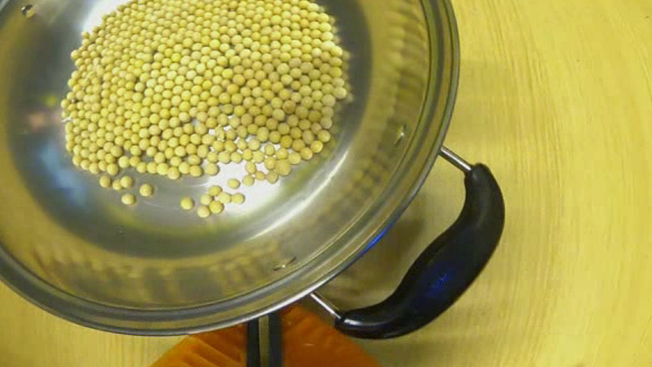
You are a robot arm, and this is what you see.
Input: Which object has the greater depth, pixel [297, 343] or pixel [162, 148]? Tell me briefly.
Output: Pixel [162, 148], by depth.
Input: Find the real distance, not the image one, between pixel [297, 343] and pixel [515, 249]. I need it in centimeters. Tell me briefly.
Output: 13.6 cm or so.
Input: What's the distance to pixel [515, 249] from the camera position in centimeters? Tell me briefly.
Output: Roughly 18.5 cm.
